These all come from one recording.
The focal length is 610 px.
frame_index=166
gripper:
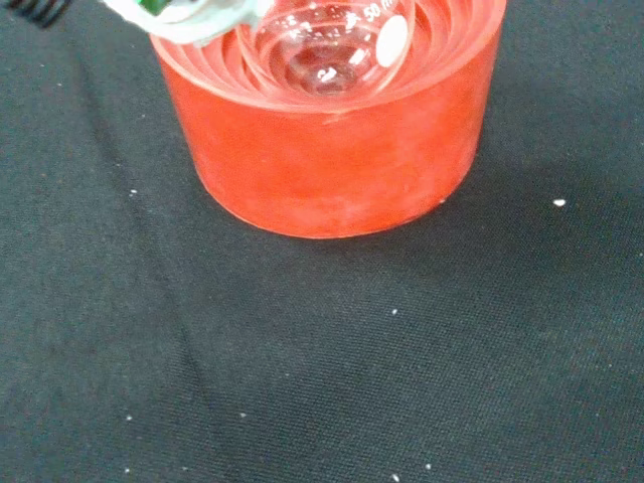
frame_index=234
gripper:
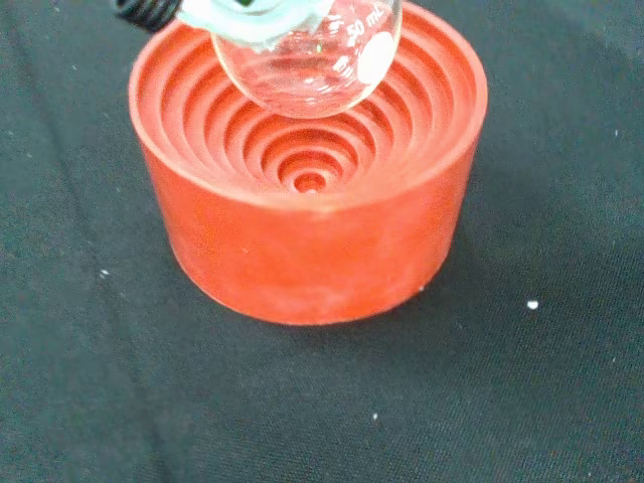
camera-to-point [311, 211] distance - 13.7 centimeters.
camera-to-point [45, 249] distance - 18.7 centimeters.
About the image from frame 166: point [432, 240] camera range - 17.2 centimeters.
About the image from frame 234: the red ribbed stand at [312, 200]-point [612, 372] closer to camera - The red ribbed stand at [312, 200].
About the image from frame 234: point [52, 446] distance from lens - 14.9 centimeters.
